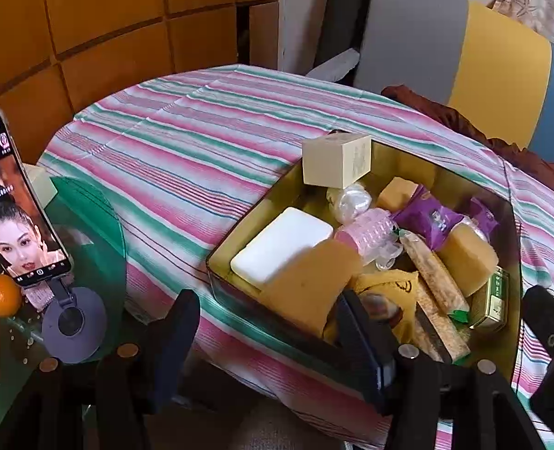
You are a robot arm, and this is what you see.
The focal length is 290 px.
3D distance between the surface at <102, 255> and the gold tin tray at <227, 253> = 16cm
the surface at <155, 306> → the cream box at <337, 167> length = 24cm
white bar (x, y) = <282, 249>
